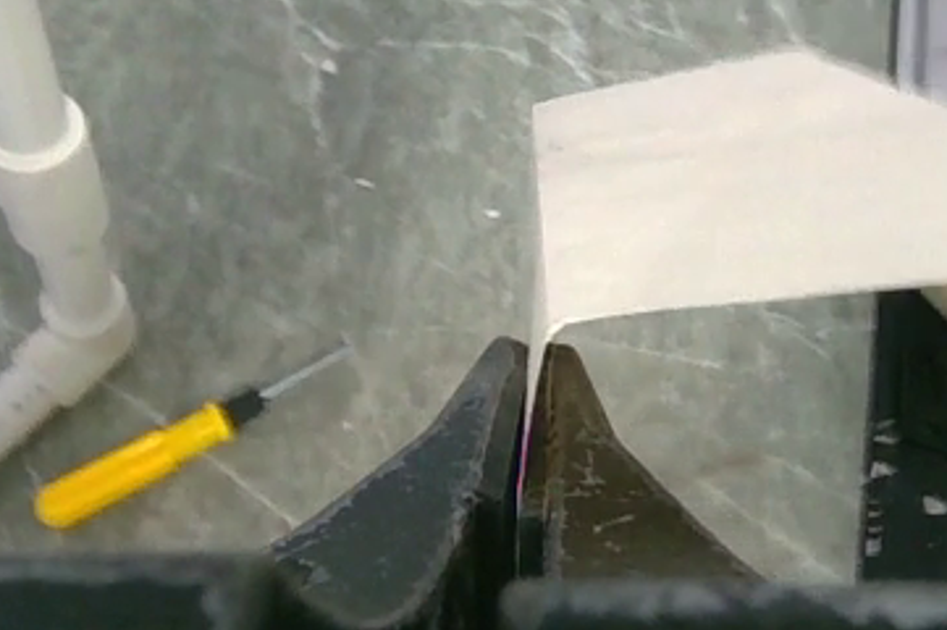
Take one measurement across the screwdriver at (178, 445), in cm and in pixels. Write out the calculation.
Real size: about 12.2 cm
Edge pixels: (38, 515), (303, 383)
Size in pixels = sqrt((303 - 38)^2 + (515 - 383)^2) = 296 px
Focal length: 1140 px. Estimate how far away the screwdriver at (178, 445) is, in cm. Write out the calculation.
Distance from the camera = focal length * real size / size in pixels = 1140 * 12.2 / 296 = 47.0 cm
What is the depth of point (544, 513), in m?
0.089
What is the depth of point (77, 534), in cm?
47.6
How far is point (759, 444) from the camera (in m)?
0.562
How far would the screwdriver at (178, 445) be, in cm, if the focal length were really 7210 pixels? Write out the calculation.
Distance from the camera = focal length * real size / size in pixels = 7210 * 12.2 / 296 = 297.2 cm
